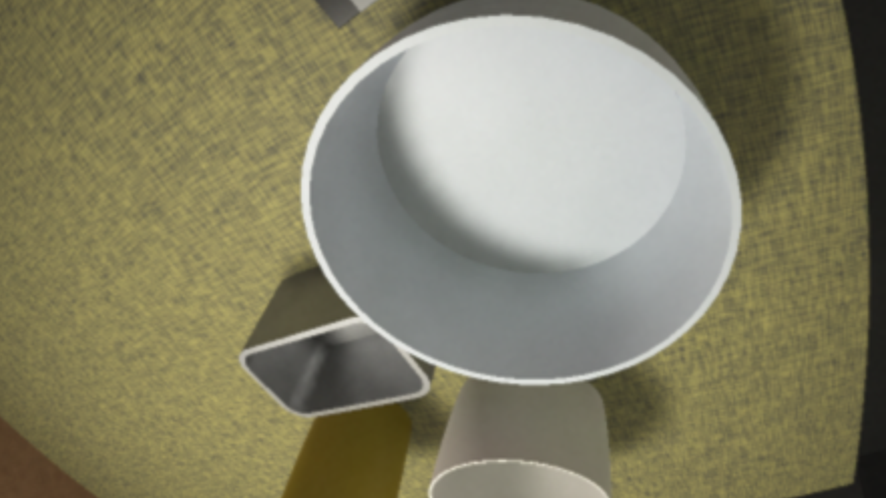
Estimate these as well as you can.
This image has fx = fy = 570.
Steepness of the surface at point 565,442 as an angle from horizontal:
88°
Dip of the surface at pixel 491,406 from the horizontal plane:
86°
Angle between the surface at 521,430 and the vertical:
2°
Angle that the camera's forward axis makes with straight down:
39°
